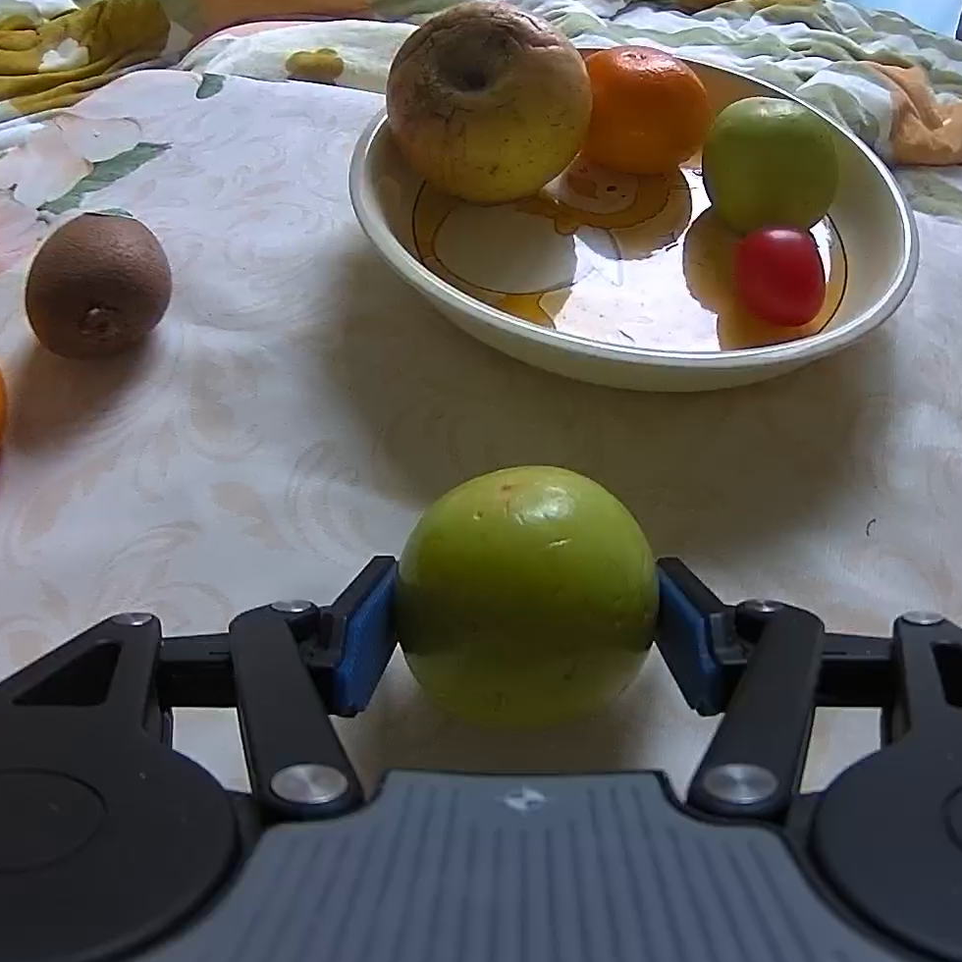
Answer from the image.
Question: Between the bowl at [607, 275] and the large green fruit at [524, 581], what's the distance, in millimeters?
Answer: Approximately 149 mm

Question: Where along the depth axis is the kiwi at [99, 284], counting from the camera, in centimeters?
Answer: Approximately 19.6 cm

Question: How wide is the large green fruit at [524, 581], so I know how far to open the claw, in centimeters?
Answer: Approximately 4.4 cm

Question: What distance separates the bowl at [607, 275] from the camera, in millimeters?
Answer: Approximately 241 mm

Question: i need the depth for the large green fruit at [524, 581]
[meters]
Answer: Approximately 0.112 m

